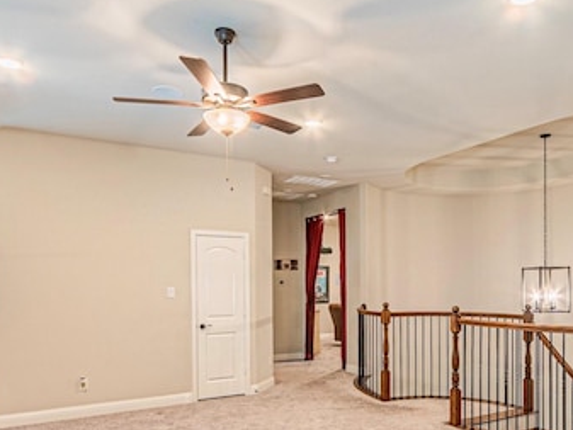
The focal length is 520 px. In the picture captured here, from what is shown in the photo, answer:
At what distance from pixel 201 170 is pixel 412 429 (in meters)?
3.85

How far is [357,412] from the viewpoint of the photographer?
5478mm

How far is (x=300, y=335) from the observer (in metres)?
9.79

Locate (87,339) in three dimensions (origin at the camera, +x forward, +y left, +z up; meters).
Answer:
(5.73, 2.11, -1.35)

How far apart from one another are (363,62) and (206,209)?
333cm

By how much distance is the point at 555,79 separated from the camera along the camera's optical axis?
389 centimetres

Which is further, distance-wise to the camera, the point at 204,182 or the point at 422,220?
the point at 422,220

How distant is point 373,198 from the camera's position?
325 inches

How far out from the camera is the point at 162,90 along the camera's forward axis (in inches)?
174

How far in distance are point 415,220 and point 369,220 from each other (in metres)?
0.94

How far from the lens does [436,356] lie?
8080mm

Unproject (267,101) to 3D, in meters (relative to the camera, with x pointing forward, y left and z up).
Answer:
(3.24, 0.10, 0.67)

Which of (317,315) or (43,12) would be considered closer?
(43,12)

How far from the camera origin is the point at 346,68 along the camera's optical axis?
12.8 ft

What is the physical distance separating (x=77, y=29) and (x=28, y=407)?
386 cm

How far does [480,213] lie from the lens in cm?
859

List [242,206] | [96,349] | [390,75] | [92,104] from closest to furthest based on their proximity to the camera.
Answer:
1. [390,75]
2. [92,104]
3. [96,349]
4. [242,206]

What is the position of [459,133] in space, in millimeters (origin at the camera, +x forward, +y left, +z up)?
(5423, -1823, 839)

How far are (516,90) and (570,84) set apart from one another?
0.40 meters

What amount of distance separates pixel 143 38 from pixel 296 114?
5.77 ft

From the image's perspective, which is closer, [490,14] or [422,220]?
[490,14]

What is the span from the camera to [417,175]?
8179mm

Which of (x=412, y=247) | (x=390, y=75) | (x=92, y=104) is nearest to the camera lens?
(x=390, y=75)
